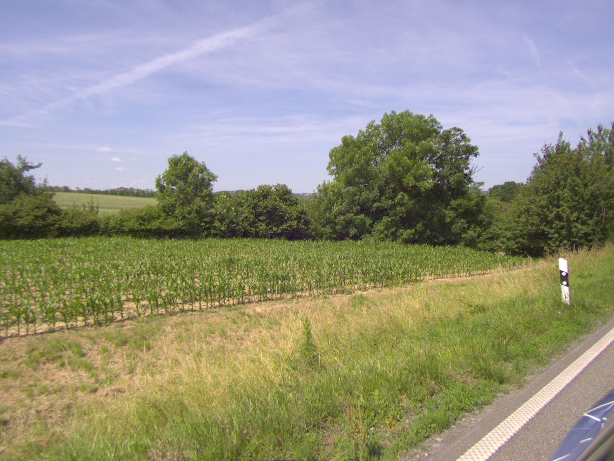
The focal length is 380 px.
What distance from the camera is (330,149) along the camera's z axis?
114ft

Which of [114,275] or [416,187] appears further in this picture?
[416,187]

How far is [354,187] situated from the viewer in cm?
3177

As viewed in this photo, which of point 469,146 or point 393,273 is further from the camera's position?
point 469,146

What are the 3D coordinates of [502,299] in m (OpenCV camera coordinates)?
(4.37, 1.47, 8.75)

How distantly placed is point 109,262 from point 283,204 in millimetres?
16657

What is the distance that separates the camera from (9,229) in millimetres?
22157

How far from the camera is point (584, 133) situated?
3156 cm

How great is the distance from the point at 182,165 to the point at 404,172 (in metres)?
18.0

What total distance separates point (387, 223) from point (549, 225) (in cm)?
1100

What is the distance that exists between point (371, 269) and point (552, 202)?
1894 cm

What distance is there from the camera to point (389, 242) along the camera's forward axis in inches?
1211

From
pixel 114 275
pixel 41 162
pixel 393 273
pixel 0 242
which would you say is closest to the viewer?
pixel 114 275

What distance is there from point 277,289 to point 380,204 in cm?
2150

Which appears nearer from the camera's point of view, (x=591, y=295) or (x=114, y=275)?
(x=591, y=295)

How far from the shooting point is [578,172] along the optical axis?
28899 mm

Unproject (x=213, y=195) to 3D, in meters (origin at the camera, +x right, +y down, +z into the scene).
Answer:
(-7.01, -2.53, 28.28)

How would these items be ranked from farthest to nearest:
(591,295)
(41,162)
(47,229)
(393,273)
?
(41,162)
(47,229)
(393,273)
(591,295)

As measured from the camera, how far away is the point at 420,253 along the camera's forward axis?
72.8ft

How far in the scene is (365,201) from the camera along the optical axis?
3177 centimetres

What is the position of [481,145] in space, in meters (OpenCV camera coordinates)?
(16.37, -7.66, 36.60)

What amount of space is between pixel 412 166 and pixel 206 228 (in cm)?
1680

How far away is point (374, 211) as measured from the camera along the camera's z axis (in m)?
34.8
